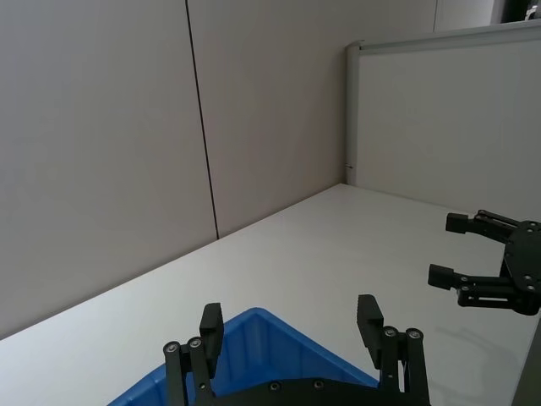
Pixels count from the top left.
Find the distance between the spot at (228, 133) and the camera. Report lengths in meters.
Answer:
0.621
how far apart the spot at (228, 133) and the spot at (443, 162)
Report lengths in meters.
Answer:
0.463
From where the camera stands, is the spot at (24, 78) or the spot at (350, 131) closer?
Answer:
spot at (24, 78)
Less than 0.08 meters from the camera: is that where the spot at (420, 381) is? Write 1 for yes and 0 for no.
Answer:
0
